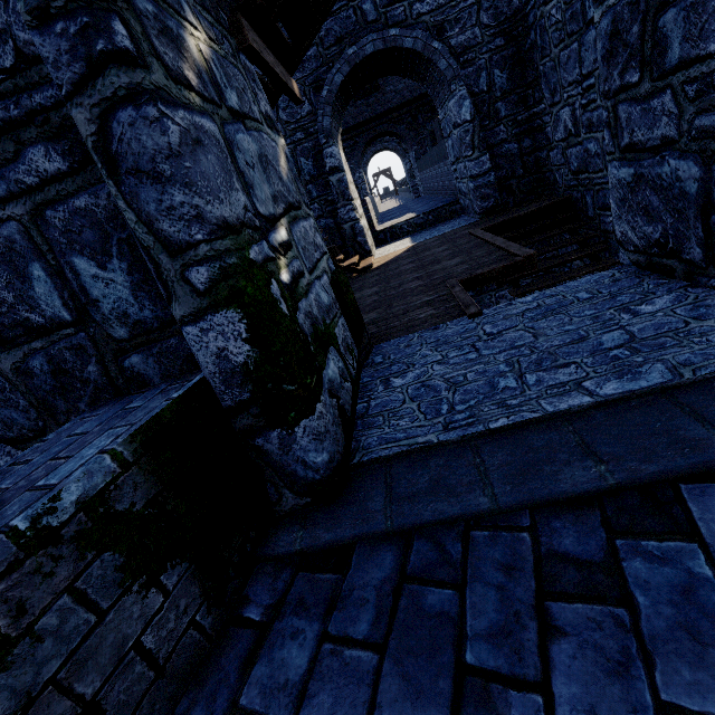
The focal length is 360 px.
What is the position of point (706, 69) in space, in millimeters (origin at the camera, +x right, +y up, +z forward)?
(2117, 1745, 2168)

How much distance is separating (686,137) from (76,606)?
4210mm

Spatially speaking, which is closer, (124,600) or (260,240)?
(124,600)

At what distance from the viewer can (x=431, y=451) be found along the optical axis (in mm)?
2236

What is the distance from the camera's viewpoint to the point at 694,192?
99.4 inches

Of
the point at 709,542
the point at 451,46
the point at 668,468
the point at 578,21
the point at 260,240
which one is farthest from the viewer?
the point at 451,46

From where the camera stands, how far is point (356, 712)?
1.27 metres

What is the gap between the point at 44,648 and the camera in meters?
1.18

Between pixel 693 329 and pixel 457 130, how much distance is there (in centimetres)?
791

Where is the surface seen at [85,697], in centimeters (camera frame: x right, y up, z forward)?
(-95, -119, 125)

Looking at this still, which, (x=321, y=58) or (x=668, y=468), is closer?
(x=668, y=468)

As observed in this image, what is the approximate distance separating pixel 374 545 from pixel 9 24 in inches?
112

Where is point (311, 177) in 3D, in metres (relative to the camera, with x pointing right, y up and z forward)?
(-1.15, 4.48, 8.88)

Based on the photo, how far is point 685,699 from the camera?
1025 millimetres

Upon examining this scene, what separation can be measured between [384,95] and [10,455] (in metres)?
20.5

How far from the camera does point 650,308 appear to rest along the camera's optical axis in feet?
8.93

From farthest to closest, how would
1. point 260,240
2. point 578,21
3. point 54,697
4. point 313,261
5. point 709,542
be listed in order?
point 578,21 > point 313,261 > point 260,240 > point 709,542 > point 54,697

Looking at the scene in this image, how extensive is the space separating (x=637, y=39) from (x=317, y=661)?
4326 millimetres

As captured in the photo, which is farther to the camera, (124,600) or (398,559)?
(398,559)

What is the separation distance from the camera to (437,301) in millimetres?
4648

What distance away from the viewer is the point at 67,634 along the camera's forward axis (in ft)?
4.07

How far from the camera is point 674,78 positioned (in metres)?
2.40

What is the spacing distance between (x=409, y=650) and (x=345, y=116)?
69.5 feet
